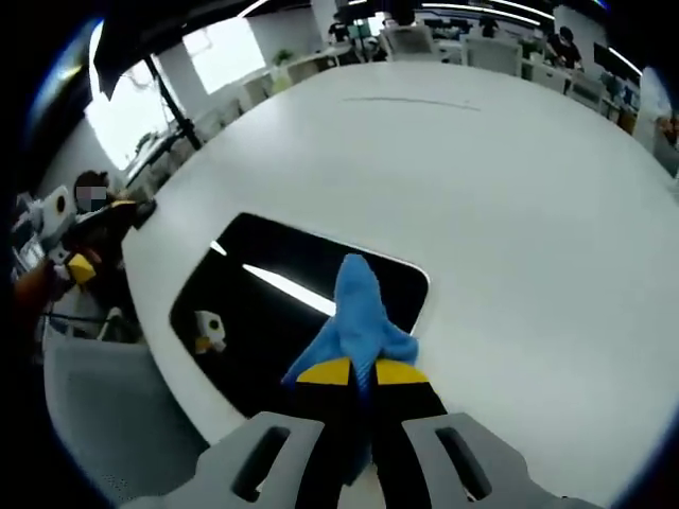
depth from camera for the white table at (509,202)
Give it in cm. Approx. 17.5 cm.
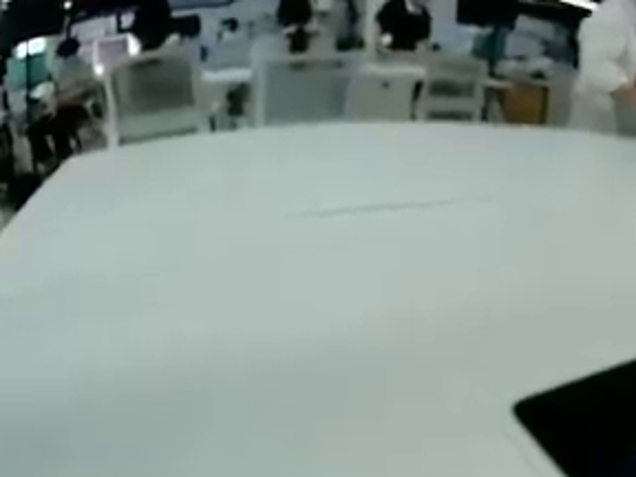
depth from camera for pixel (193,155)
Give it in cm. Approx. 94.3 cm.
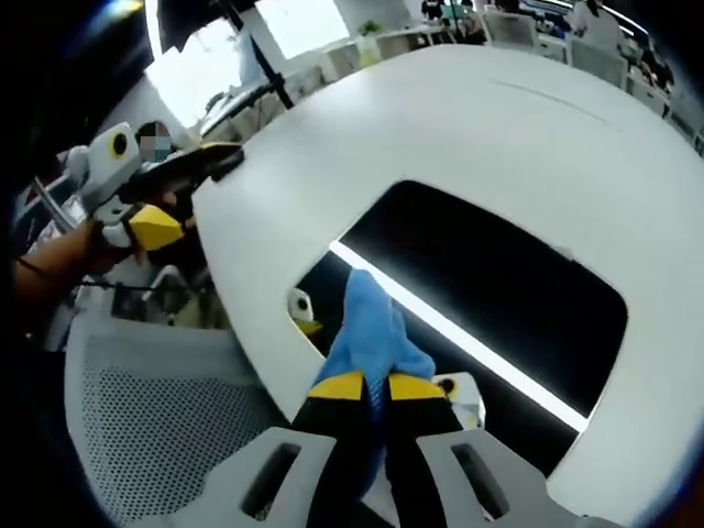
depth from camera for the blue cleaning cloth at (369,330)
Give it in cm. Approx. 11.1 cm.
